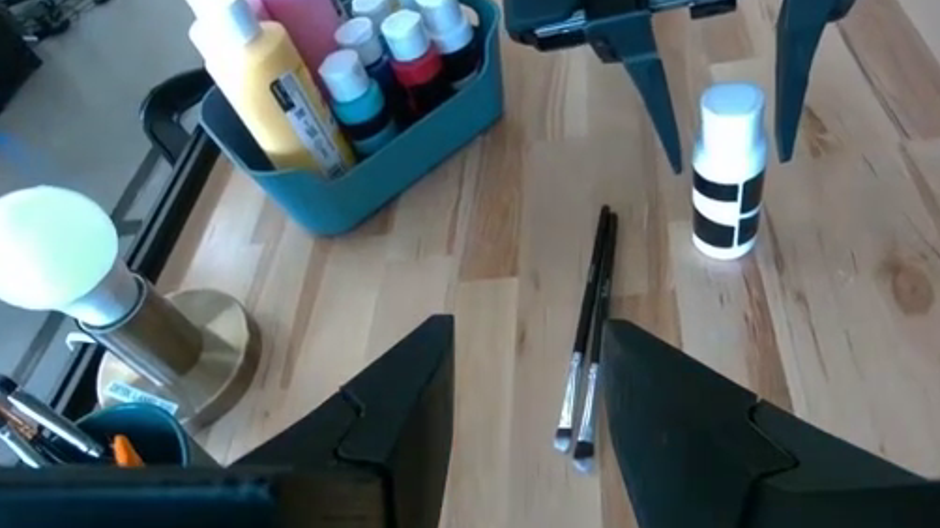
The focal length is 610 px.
From the viewpoint of someone looking back toward the camera, is the white-capped bottle at (731, 143) right of the yellow bottle at (257, 68)?
no
Which vertical edge of the frame is not the closest one to the grey-blue bin at (328, 206), left or right?
right
If your gaze crosses the photo side to side and lands on the yellow bottle at (257, 68) later than the white-capped bottle at (731, 143), which edge is it heading toward, right or left?
left
